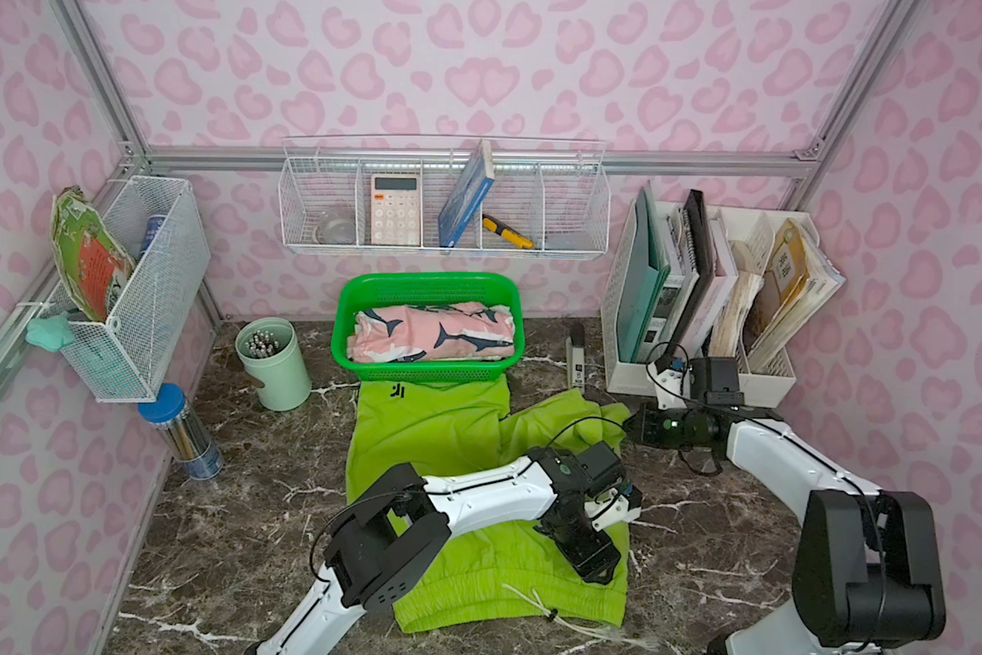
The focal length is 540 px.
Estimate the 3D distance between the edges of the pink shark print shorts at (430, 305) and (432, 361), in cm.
10.5
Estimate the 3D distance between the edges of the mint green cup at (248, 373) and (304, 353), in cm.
11.1
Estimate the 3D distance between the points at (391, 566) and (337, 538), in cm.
7.8
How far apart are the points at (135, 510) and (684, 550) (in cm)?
95.6
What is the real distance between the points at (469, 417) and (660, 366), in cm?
35.6
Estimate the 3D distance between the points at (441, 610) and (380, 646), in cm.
10.3
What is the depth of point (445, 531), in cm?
52.6
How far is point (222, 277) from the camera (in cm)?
119.3
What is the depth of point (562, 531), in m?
0.76
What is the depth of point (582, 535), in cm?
77.1
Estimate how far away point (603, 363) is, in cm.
114.9
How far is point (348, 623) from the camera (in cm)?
59.1
